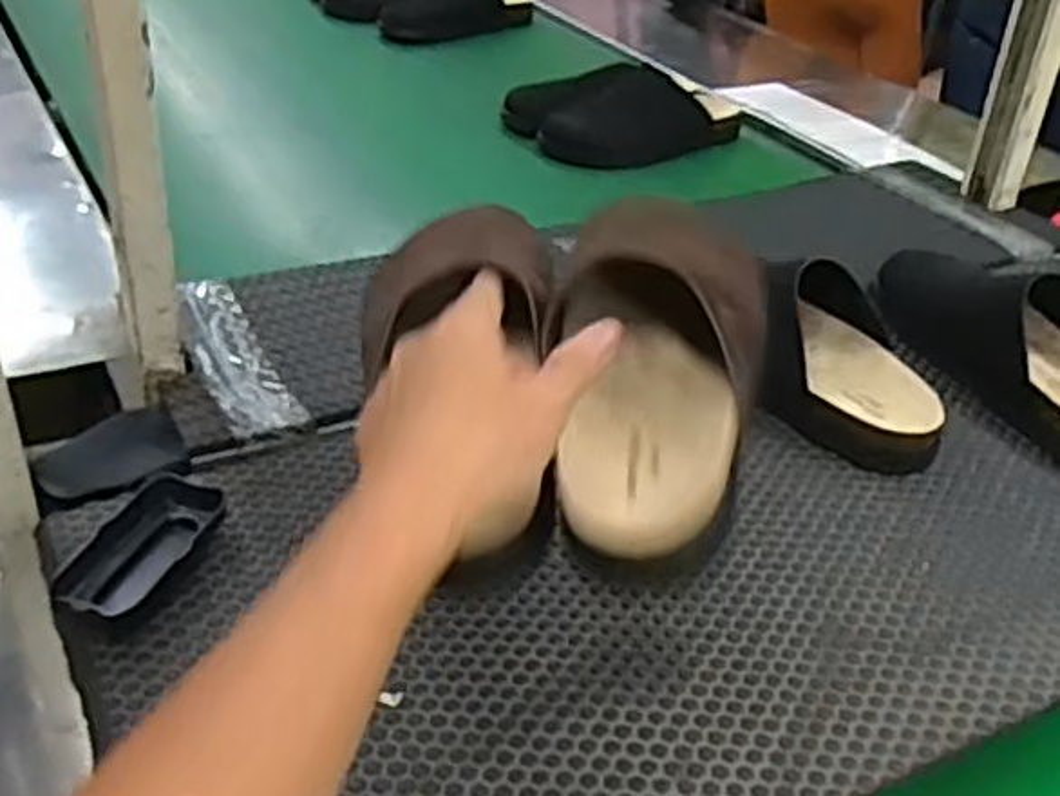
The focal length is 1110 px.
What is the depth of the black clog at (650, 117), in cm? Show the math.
Endpoints: (538, 140), (740, 125)
Real size ≈ 24.3 cm
Size in pixels = √((740 − 538)² + (140 − 125)²) = 203 px
Distance = focal length × real size / size in pixels = 1110 × 24.3 / 203 = 132.9 cm
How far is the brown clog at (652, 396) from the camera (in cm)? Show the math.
Endpoints: (686, 203), (611, 575)
Real size ≈ 18.0 cm
Size in pixels = √((686 − 611)² + (575 − 203)²) = 379 px
Distance = focal length × real size / size in pixels = 1110 × 18.0 / 379 = 52.7 cm
